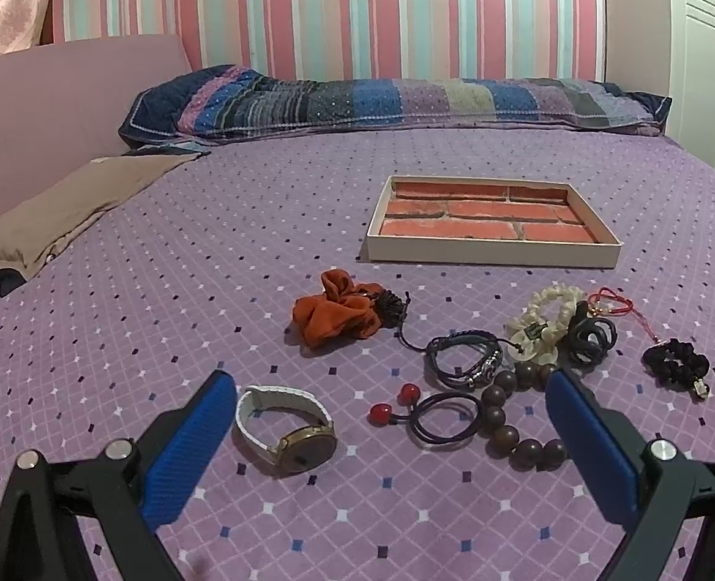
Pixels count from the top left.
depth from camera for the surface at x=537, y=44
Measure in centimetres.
Approximately 146.0 cm

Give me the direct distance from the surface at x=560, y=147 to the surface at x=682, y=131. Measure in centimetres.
Approximately 83.0 cm

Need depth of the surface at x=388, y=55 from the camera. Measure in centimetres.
Approximately 160.2 cm

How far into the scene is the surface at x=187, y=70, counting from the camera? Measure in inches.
Approximately 64.1 in

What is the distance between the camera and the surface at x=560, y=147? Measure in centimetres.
Approximately 93.2 cm

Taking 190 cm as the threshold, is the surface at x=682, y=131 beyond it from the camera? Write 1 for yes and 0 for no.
0

